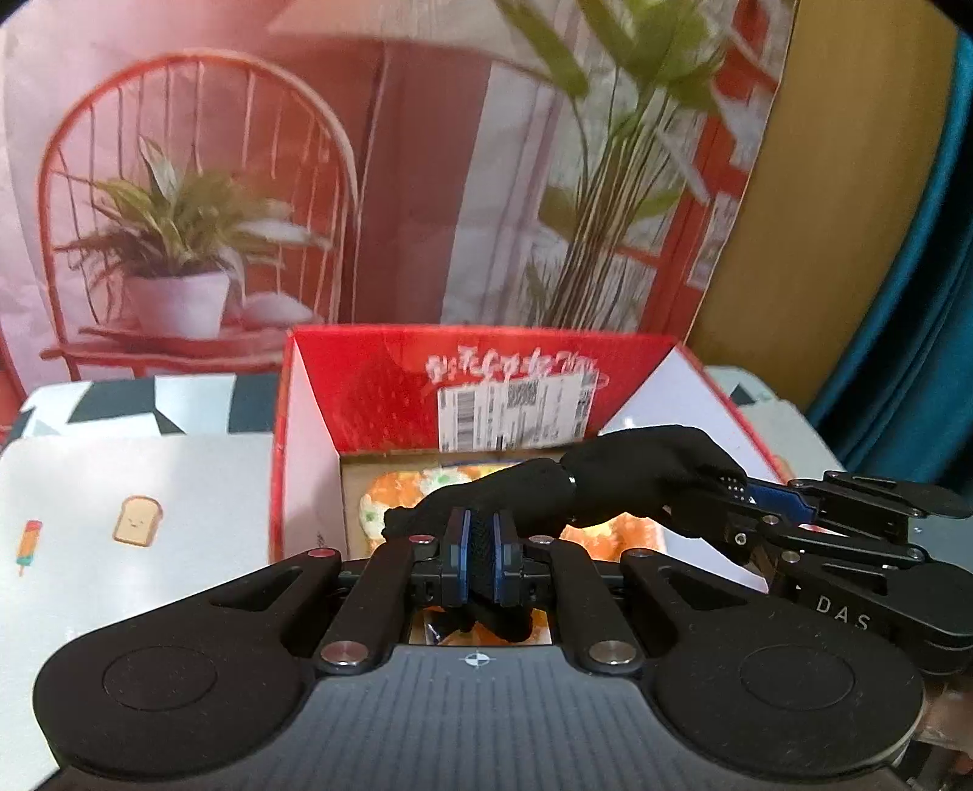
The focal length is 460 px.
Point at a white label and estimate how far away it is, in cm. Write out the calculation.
Position in the image: (545, 410)
Opposite edges: (439, 422), (590, 406)
Span in pixels = sqrt((590 - 439)^2 + (422 - 406)^2) = 152 px
Actual span ≈ 12.2 cm
Distance from the camera = focal length * actual span / span in pixels = 460 * 12.2 / 152 = 36.9 cm
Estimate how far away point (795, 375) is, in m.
0.611
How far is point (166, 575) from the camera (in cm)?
22.8
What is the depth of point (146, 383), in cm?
36.3
